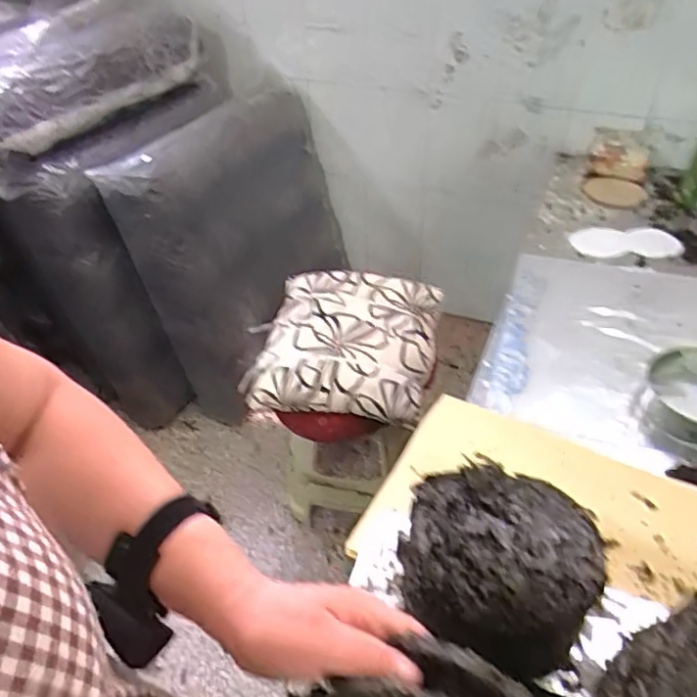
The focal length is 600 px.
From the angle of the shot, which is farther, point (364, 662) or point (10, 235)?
point (10, 235)

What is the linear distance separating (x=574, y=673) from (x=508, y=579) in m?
0.172

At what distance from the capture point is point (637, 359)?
1020mm

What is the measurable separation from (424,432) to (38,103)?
1124mm

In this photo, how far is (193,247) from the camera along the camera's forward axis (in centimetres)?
143.8

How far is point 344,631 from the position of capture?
35.3cm

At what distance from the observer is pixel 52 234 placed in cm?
145.3

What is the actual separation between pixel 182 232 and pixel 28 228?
1.277 ft

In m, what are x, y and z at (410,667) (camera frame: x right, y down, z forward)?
(0.036, 0.182, 0.345)

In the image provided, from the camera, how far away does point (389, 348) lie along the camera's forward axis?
1.225 metres

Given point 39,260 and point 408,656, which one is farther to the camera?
point 39,260

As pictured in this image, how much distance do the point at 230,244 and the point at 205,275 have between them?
10.1 centimetres

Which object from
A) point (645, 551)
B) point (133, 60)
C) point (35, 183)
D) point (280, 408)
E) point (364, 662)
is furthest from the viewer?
point (133, 60)

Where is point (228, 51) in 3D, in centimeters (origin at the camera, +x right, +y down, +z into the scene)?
(-37.8, -93.7, 189.7)

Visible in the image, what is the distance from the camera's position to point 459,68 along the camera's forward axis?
1526 mm

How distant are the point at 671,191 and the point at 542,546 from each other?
1.169 m

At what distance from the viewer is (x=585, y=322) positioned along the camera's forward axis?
3.636 feet

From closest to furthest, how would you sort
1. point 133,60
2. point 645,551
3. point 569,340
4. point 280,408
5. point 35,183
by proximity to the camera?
point 645,551
point 569,340
point 280,408
point 35,183
point 133,60

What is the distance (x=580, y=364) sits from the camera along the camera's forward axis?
102.2cm

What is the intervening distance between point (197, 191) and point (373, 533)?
1008 mm

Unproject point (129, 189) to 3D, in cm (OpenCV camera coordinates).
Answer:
(-48.6, -35.3, 133.7)

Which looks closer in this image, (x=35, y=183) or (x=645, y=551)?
(x=645, y=551)

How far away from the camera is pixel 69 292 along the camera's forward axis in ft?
5.062
